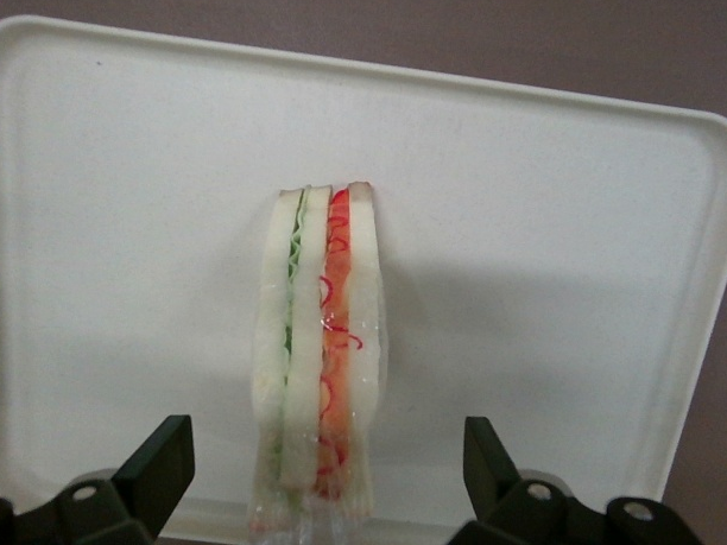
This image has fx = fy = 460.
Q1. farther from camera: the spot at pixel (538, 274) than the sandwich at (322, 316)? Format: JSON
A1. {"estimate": true}

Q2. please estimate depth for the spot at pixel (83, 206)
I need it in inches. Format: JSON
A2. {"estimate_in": 9.2}

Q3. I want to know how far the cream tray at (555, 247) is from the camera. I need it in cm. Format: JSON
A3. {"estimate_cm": 23.7}

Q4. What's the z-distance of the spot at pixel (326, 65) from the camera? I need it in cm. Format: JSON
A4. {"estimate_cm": 21.9}

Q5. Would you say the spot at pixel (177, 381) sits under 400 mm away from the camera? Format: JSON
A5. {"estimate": true}

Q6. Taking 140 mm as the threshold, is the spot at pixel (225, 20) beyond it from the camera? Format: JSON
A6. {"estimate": true}

